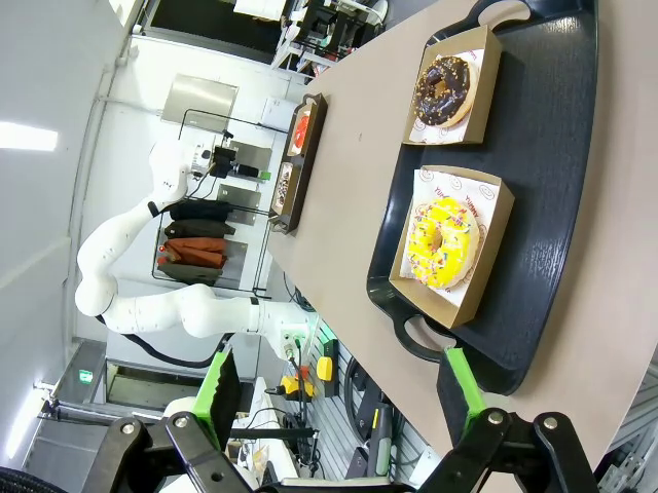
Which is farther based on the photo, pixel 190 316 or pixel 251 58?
pixel 251 58

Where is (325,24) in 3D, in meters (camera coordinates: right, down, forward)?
(-0.039, -2.034, 2.853)

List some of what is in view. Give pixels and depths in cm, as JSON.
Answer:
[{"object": "yellow donut", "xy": [442, 241], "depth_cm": 36.3}, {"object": "chocolate-brown donut", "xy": [444, 90], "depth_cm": 39.2}]

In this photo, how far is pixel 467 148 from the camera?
393 mm

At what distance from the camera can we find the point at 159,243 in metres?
4.055

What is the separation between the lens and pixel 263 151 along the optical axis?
438.9 cm

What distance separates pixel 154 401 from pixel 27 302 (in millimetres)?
2377

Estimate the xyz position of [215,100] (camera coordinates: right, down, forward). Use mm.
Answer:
(-1369, -1852, 4059)

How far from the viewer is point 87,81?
2884mm

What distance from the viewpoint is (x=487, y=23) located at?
36.5cm

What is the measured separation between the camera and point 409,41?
565 millimetres

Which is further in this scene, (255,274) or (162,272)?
(255,274)

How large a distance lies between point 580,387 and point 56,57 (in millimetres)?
3409

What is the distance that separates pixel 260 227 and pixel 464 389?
4539mm

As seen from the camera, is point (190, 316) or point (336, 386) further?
point (190, 316)

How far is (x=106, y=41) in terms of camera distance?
2.947m

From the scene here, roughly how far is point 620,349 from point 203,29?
4.962 metres

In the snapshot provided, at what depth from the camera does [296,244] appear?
0.948 m
